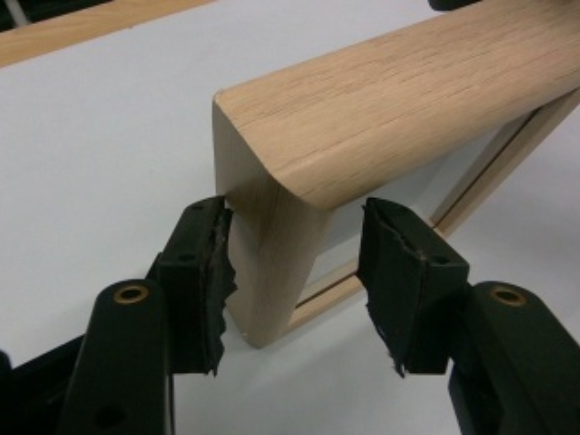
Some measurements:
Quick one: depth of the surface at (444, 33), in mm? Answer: 101 millimeters
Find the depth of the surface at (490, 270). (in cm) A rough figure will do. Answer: 20 centimeters
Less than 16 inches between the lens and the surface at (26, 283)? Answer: Yes
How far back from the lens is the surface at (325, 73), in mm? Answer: 85 millimeters
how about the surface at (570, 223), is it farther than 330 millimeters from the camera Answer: No
